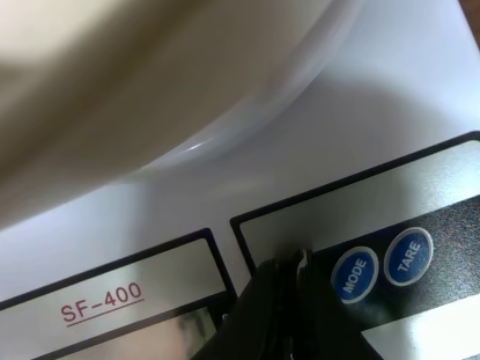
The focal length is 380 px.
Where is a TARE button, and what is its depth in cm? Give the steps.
Position in the image: (408, 256)
Edge pixels: (391, 282), (426, 230)
Apparent size = sqrt((426 - 391)^2 + (282 - 230)^2) = 63 px
Real size: about 1.6 cm
Distance = focal length * real size / apparent size = 380 * 1.6 / 63 = 9.7 cm
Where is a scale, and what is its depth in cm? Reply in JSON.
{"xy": [377, 180], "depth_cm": 9.3}
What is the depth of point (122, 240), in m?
0.097
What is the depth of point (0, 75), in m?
0.097
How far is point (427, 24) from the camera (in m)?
0.092
